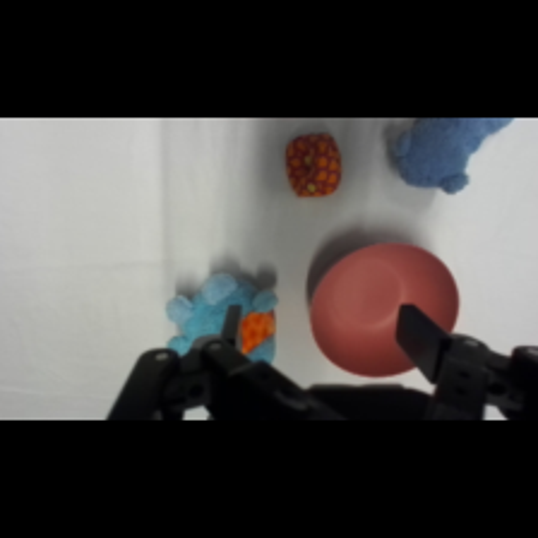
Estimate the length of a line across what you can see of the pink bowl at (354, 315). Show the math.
Actual size ≈ 17.8 cm
Edges: (331, 360), (433, 258)
Apparent size = √((433 − 331)² + (360 − 258)²) = 144 px
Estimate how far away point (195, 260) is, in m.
0.398
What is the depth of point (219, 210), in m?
0.377
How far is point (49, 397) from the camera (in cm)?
46.9
